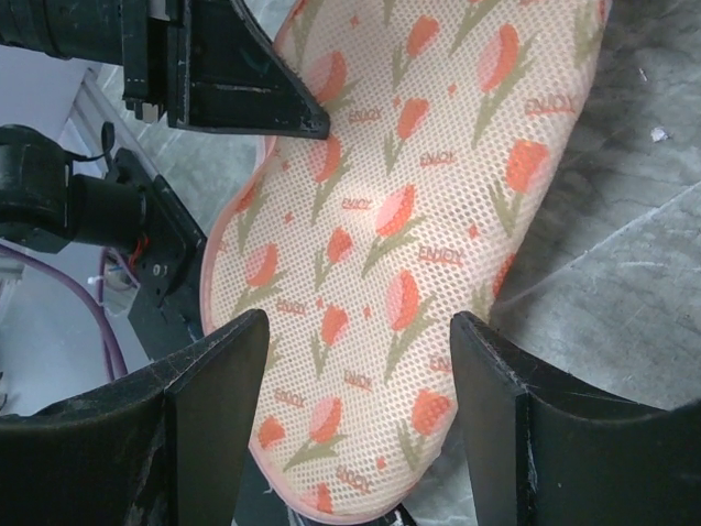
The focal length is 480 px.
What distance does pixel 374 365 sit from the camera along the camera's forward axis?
241 mm

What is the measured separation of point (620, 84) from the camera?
21.1 cm

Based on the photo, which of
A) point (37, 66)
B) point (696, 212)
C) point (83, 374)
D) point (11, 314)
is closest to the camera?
point (696, 212)

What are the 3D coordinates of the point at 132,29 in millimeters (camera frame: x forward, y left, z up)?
(214, 96, 103)

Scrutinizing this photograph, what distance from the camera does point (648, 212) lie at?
0.197 meters

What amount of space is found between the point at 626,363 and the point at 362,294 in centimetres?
12.8

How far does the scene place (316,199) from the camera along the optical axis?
0.284 m

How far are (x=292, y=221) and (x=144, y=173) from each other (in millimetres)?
278

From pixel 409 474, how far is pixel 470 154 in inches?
5.96

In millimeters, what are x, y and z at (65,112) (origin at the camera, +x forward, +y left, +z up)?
(661, 384, 203)

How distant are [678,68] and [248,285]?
0.825ft

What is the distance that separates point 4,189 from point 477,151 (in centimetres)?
34.6

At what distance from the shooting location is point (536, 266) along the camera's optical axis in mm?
226

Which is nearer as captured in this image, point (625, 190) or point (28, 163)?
point (625, 190)

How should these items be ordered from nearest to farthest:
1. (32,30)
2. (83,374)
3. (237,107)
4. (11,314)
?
1. (32,30)
2. (237,107)
3. (83,374)
4. (11,314)

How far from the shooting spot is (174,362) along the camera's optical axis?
0.335 feet

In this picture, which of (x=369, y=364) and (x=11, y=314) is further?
(x=11, y=314)

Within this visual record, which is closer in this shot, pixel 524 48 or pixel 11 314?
pixel 524 48

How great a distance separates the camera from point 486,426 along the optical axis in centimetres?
9.8

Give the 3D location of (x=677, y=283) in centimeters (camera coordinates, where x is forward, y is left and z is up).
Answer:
(18.7, -13.4, -0.8)

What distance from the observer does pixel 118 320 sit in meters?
0.498

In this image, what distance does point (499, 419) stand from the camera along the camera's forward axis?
0.088 metres

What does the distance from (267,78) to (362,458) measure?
203 millimetres
